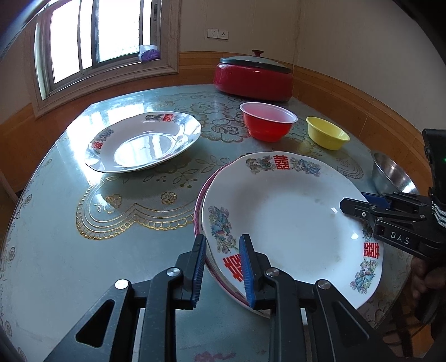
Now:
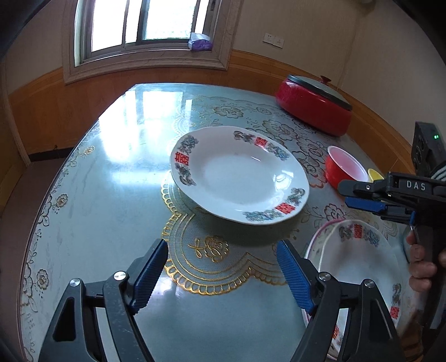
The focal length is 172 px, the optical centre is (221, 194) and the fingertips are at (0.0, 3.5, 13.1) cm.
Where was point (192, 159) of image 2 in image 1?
[106, 144]
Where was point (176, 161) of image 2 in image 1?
[91, 147]
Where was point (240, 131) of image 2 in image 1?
[151, 114]
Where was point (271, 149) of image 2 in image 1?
[176, 119]
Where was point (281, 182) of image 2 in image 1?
[180, 141]
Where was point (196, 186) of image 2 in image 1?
[100, 160]
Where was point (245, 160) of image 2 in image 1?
[153, 135]
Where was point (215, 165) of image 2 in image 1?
[126, 145]
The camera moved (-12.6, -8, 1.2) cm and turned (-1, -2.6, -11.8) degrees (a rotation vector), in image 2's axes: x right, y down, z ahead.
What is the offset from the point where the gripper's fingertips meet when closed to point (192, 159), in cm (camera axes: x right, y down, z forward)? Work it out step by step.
Match in image 1: (106, 144)
Lens distortion: too large to triangulate
Estimated depth ≈ 23.3 cm
Right of the camera ≈ -4.1 cm
Down from the camera ≈ -4.9 cm
From the fingertips = (right, down, depth) - fingertips = (-4.1, -4.9, 23.3) - (0.0, 3.5, 13.1) = (-4.1, -8.4, 10.2) cm
Between the fingers? no
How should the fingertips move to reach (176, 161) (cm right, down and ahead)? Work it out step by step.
Match in image 1: (91, 147)
Lens distortion: too large to triangulate
Estimated depth ≈ 20.7 cm
Right of the camera ≈ -5.6 cm
Down from the camera ≈ -4.1 cm
From the fingertips = (right, down, depth) - fingertips = (-5.6, -4.1, 20.7) - (0.0, 3.5, 13.1) = (-5.6, -7.6, 7.6) cm
Between the fingers? no
